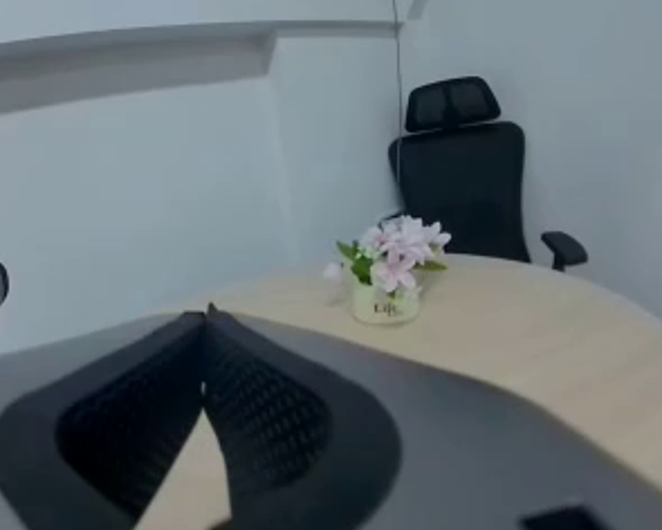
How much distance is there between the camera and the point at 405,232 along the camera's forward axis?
0.605m

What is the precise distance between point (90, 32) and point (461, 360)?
3.394 feet

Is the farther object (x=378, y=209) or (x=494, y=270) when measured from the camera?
(x=378, y=209)

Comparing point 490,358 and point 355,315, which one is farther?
point 355,315

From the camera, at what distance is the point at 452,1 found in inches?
44.33

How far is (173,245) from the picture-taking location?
0.994 meters

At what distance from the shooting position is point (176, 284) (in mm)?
1034

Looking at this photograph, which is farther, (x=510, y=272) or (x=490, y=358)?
(x=510, y=272)

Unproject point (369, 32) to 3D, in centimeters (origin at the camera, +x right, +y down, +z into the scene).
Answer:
(21.1, -88.3, 117.1)

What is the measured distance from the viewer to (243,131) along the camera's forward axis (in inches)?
41.41

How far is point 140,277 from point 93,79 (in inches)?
24.75

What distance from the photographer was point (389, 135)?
1.365 m

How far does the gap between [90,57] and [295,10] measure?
2.251 ft

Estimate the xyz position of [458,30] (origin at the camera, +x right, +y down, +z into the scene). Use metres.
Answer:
(0.577, -0.859, 1.174)

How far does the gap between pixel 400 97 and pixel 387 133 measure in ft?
0.579

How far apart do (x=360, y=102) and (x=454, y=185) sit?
1.571ft

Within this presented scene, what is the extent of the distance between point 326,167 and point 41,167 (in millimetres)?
952

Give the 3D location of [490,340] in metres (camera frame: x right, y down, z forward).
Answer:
(0.259, 0.128, 0.590)

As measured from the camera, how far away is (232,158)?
1049 millimetres

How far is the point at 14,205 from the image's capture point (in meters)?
0.643

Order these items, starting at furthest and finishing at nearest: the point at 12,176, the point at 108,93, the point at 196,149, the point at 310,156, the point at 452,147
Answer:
the point at 452,147 > the point at 310,156 > the point at 196,149 > the point at 108,93 > the point at 12,176

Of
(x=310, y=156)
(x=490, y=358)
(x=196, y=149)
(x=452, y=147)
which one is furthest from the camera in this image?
(x=452, y=147)

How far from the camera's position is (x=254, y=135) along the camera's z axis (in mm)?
1085
